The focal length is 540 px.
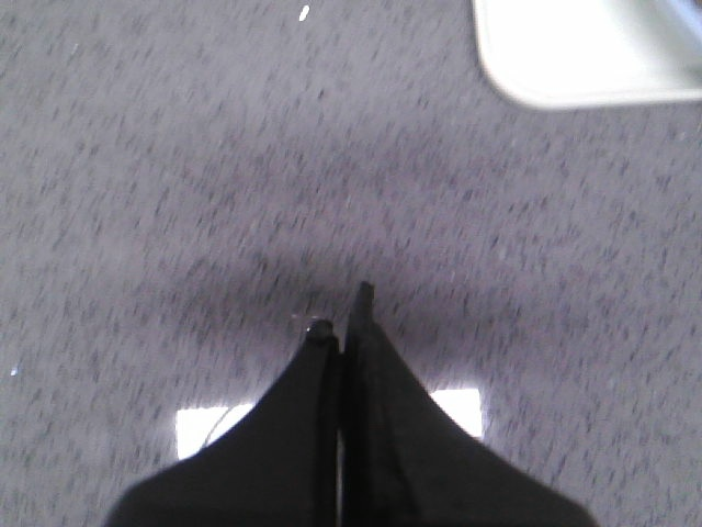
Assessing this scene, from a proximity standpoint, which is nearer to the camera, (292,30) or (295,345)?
(295,345)

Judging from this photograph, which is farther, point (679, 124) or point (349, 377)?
point (679, 124)

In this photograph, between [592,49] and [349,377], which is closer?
[349,377]

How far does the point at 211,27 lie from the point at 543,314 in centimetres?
21.4

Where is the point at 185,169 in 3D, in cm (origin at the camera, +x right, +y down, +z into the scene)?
(-8.1, -3.4, 26.2)

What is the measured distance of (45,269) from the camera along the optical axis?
0.255 meters

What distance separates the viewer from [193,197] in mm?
260

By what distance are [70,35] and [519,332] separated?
26.3 cm

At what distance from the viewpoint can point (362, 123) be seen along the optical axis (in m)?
0.265

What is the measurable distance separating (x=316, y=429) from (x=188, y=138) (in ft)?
0.720

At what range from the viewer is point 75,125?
0.265 meters

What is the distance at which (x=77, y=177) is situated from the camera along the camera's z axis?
0.261 m

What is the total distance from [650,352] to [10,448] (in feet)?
0.967

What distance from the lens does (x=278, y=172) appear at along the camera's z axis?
10.31 inches

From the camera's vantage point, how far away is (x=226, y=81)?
10.56 inches

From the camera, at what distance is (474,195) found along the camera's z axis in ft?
0.849

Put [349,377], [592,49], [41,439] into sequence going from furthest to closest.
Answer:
[592,49] > [41,439] > [349,377]

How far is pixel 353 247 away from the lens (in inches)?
10.08

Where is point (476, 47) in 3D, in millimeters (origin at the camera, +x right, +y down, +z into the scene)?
(62, -95, 269)

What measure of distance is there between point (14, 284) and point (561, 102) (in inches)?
10.78

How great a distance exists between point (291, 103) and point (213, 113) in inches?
1.52

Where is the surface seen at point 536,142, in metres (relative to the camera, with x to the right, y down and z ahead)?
(0.090, -0.047, 0.262)

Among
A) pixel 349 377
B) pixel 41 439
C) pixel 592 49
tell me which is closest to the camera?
pixel 349 377
